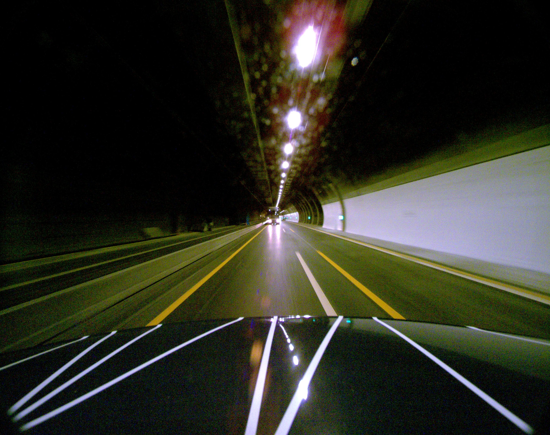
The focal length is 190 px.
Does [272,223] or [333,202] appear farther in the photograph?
[272,223]

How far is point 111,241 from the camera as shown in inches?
471

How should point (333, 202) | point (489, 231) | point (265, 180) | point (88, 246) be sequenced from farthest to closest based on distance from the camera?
point (265, 180) > point (333, 202) > point (88, 246) > point (489, 231)

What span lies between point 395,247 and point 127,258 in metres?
12.6

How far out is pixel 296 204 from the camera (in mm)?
50666

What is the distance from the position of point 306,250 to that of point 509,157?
23.8ft

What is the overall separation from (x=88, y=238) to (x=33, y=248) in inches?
96.4

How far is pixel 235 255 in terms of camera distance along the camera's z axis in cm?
864

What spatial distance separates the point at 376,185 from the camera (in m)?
11.5

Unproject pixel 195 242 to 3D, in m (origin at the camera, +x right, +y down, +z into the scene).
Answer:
(-5.78, 1.63, 13.94)

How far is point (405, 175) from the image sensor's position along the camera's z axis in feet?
29.2

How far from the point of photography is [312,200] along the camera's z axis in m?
33.8

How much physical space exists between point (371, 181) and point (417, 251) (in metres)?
5.06

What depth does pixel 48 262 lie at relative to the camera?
25.1 feet

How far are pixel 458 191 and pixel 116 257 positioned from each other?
1407 centimetres

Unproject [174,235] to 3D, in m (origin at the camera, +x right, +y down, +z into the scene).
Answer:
(-9.89, 1.49, 18.82)

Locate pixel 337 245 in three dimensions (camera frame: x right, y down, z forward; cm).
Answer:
(352, 147, 1102)

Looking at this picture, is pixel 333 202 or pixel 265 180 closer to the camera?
pixel 333 202

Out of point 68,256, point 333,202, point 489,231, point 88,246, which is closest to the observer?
point 489,231

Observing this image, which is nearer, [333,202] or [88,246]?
[88,246]

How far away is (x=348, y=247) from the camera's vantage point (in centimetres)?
1027

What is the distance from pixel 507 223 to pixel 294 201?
45424mm

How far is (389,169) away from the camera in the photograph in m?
9.73
